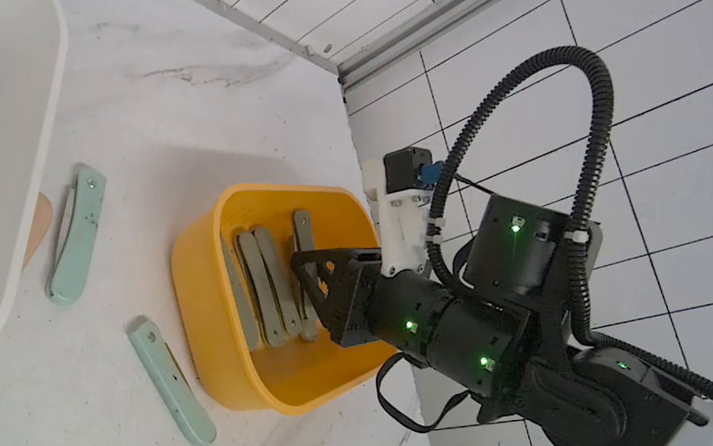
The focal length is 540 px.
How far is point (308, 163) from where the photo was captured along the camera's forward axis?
638mm

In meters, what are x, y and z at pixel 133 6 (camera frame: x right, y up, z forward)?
(-0.193, 0.177, 0.457)

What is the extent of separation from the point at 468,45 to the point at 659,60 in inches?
8.18

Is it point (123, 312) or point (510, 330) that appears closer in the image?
point (123, 312)

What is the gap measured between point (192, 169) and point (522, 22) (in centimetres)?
49.1

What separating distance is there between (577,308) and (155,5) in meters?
0.405

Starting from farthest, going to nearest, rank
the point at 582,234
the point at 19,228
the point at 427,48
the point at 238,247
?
1. the point at 427,48
2. the point at 238,247
3. the point at 582,234
4. the point at 19,228

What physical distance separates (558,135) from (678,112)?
11.0 cm

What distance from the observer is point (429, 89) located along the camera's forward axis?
32.35 inches

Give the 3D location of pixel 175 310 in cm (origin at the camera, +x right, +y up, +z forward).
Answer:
(-13.5, -6.2, 38.9)

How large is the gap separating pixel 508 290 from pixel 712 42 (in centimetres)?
44.4

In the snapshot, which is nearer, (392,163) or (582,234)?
(582,234)

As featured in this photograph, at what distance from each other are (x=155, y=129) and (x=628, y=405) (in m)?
0.364

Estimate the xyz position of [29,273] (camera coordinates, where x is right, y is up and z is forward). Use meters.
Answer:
(-0.195, -0.027, 0.293)

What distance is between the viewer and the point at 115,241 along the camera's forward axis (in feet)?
1.176

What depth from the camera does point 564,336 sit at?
1.196ft

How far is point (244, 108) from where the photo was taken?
0.557m

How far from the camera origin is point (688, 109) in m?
0.677

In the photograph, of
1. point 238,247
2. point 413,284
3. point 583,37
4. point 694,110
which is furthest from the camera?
point 583,37

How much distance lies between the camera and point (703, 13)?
2.234 feet

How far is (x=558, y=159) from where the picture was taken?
734 mm

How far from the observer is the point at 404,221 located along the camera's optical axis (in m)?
0.440
